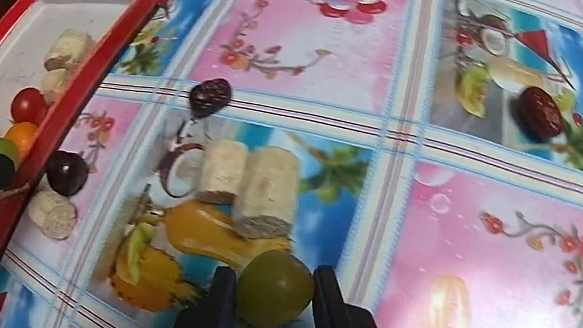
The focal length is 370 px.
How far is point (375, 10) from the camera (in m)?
0.216
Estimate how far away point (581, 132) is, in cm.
15.0
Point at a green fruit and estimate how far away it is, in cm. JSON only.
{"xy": [276, 287], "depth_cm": 10.7}
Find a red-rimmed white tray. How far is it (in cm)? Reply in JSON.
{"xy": [111, 7], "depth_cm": 28.5}
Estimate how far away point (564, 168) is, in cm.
14.6
